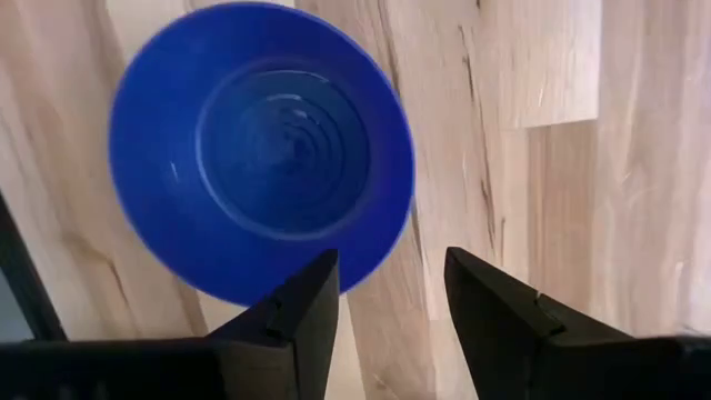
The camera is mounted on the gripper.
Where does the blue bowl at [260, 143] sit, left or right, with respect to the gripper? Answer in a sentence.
To bring the tool in line with the blue bowl at [260, 143], nudge it left.
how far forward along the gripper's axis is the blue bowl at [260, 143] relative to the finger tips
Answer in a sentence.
The gripper's remaining advance to be level with the blue bowl at [260, 143] is 8.2 centimetres.
